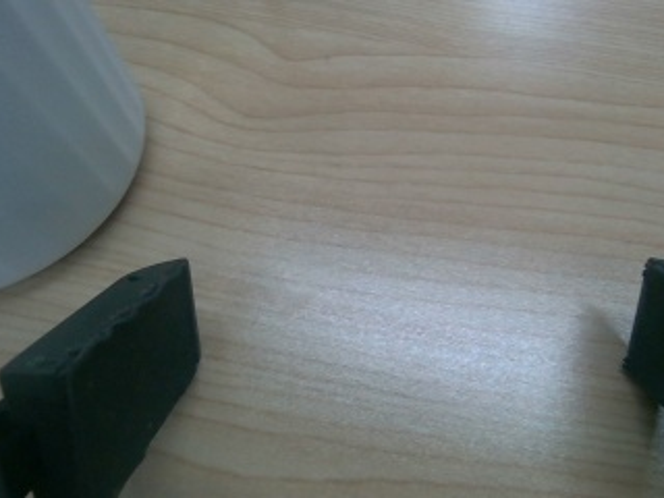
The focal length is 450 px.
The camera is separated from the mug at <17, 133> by 9 cm.
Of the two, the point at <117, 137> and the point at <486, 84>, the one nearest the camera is the point at <117, 137>.
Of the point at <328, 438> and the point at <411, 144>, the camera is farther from the point at <411, 144>.
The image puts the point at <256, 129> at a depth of 13 cm.
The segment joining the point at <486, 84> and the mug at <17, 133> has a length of 12 cm.
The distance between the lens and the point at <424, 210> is 11 cm.
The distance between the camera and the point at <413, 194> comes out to 12 cm.
